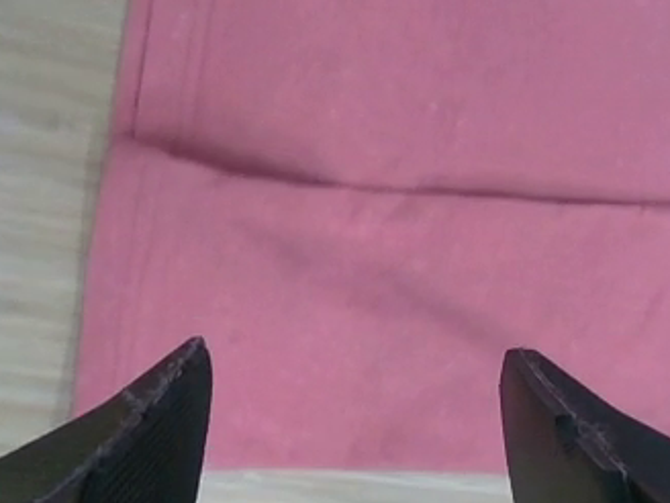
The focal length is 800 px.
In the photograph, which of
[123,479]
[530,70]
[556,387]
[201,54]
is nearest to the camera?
[123,479]

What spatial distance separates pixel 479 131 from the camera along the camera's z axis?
12.34 inches

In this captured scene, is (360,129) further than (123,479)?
Yes

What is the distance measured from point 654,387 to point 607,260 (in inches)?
2.64

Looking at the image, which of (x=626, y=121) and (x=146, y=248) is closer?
(x=146, y=248)

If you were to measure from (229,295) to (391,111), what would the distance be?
9.3cm

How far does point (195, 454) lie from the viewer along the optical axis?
0.132 m

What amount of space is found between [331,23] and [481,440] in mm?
183

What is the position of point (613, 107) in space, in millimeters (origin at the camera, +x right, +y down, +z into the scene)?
(114, -59, 322)

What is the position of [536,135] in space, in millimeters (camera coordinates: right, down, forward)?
(81, -46, 318)

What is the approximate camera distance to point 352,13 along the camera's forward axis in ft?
0.967

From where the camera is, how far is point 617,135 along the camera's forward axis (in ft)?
1.065

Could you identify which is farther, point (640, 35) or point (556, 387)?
point (640, 35)

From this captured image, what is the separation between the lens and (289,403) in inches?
12.66

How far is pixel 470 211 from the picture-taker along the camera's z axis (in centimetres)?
31.8

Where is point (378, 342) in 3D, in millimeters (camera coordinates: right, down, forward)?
(18, 37, 324)

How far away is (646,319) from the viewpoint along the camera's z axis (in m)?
0.345

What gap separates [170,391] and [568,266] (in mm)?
249

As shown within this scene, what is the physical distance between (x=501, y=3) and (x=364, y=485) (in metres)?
0.203

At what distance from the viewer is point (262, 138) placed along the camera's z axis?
0.978 feet

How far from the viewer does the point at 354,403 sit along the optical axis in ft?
1.074

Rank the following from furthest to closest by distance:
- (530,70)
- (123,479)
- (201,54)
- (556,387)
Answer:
(530,70), (201,54), (556,387), (123,479)

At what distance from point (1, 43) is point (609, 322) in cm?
26.1
